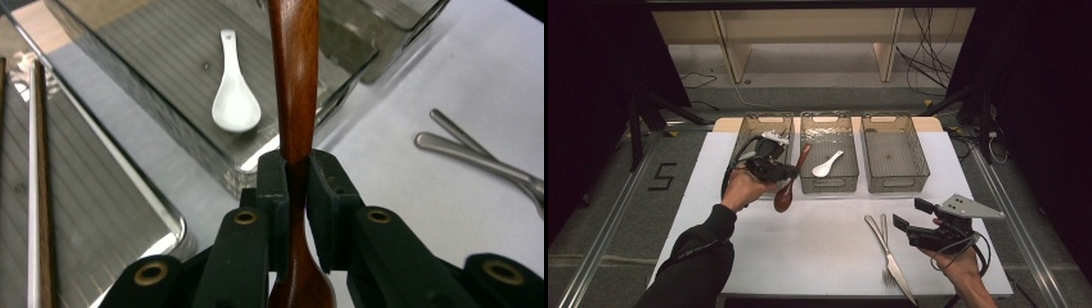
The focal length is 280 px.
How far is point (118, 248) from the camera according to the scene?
8.20 inches

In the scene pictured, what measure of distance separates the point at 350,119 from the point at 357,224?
0.23m

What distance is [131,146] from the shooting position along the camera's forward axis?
0.794 feet

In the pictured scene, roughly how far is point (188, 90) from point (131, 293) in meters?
0.24

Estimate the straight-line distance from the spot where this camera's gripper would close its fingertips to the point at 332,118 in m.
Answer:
0.18

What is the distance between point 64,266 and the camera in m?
0.20

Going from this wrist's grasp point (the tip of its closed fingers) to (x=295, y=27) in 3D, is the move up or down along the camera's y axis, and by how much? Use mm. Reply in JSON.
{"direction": "up", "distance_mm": 41}

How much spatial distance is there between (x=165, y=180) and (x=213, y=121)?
0.07 metres

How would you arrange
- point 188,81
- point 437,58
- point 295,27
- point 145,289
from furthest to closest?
point 437,58 → point 188,81 → point 295,27 → point 145,289

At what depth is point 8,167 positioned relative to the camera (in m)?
0.22

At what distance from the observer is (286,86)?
0.251 ft

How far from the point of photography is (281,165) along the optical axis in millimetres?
83

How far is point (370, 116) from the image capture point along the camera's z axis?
0.940ft

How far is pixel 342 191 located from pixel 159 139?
21.3 centimetres

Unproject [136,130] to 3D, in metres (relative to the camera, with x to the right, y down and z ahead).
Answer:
(-0.121, -0.022, 0.249)

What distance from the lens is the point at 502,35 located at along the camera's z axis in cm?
36.4

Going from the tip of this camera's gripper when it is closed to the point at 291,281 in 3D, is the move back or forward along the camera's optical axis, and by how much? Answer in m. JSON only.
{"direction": "back", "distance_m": 0.019}

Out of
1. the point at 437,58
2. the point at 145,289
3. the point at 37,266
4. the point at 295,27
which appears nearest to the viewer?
the point at 145,289

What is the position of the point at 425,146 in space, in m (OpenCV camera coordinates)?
(0.152, -0.007, 0.274)

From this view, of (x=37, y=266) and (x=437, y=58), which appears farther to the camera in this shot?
(x=437, y=58)

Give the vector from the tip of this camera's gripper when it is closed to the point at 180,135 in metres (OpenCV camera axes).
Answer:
(-0.081, -0.022, 0.104)

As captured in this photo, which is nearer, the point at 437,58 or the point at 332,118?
the point at 332,118

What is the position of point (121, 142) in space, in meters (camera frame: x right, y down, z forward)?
(-0.132, -0.010, 0.242)

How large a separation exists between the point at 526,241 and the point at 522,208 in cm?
3.2

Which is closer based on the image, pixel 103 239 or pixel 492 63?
pixel 103 239

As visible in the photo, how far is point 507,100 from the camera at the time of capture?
1.046ft

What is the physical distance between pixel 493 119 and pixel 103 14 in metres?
0.43
